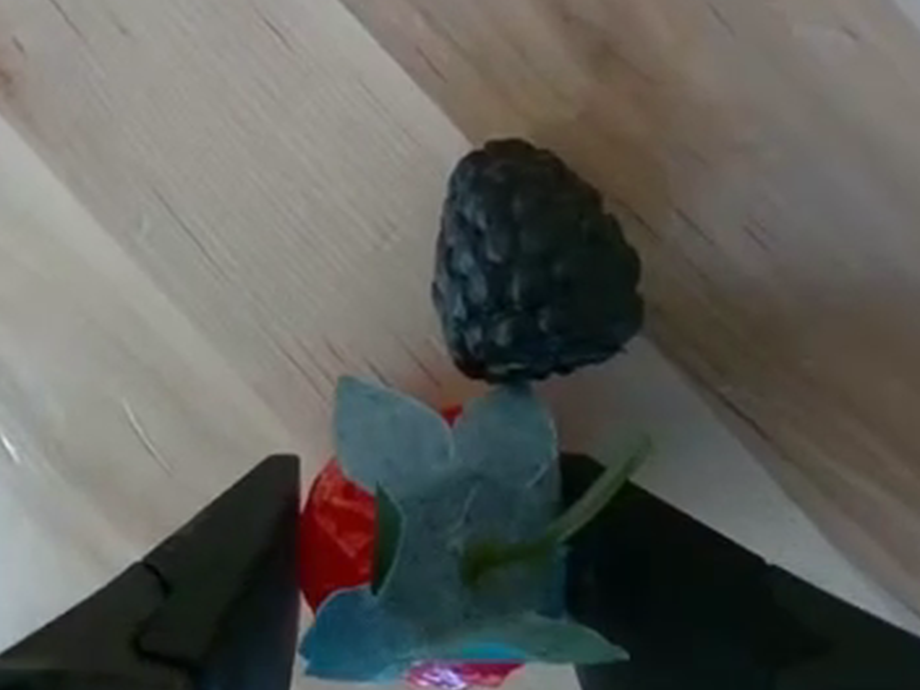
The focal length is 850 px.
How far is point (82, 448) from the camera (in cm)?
12.9
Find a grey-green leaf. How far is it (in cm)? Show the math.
Position in the image: (390, 427)
Endpoints: (335, 435), (450, 435)
Size in the image = 450 - 335 = 115 px
True size ≈ 1.2 cm
Distance from the camera = focal length * true size / size in the image = 850 * 1.2 / 115 = 8.9 cm
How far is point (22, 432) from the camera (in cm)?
13.1
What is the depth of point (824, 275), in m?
0.103
